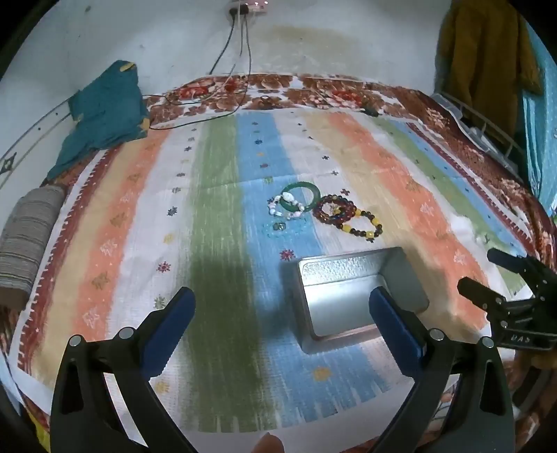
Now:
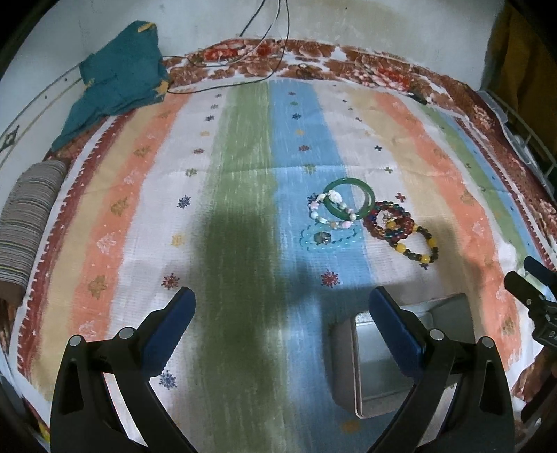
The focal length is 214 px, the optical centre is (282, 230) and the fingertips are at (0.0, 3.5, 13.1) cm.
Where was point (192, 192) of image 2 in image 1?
[178, 203]
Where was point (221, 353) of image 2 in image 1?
[204, 314]
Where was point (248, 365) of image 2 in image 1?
[225, 321]
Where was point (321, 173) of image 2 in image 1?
[277, 182]
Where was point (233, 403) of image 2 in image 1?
[214, 355]
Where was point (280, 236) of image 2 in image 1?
[246, 228]
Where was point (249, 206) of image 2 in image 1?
[222, 210]
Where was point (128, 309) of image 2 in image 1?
[129, 292]
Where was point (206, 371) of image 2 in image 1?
[191, 329]
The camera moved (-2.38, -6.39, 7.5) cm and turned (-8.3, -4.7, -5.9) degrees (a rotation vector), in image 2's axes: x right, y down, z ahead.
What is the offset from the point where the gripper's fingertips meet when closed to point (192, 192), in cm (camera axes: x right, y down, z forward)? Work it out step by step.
Match in image 1: (178, 203)
Lens distortion: small
Without the rotation = (178, 203) rotated by (8.3, 4.7, 5.9) degrees = (201, 163)
Shift in y = 163 - 192 = -29 px
Pixels from centre = 163 - 230 = -67 px
Depth = (focal length * move down - pixels from centre * move ahead) / shift = (214 * (-6.39) - (-67) * 7.5) / (-29) = (-1367.46 - (-502.5)) / (-29) = -864.96 / (-29) = 29.8 cm
Right of the camera: about -13.5 cm
Down from the camera: about -5.7 cm
From the fingertips = (right, down, depth) - fingertips = (-13.5, -5.7, 29.8) - (0.0, 3.5, 13.1) = (-13.5, -9.2, 16.7) cm
Would the fingertips close on that exact spot? no
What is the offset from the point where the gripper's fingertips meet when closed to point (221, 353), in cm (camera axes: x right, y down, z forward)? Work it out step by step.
Match in image 1: (204, 314)
Lens distortion: too large to triangulate
Depth by eye: about 18.3 cm
Right of the camera: about -6.1 cm
Down from the camera: about 12.4 cm
From the fingertips = (right, down, depth) - fingertips = (-6.1, 12.4, 18.3) - (0.0, 3.5, 13.1) = (-6.1, 8.9, 5.2) cm
Would the fingertips close on that exact spot? no
